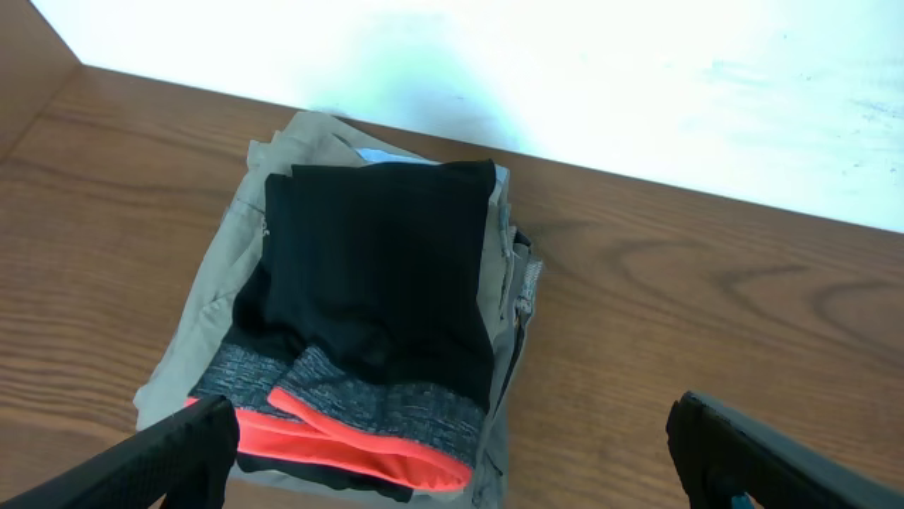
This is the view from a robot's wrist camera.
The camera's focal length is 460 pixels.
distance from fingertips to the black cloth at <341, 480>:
25 centimetres
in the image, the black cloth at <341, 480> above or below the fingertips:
below
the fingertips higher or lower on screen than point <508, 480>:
higher
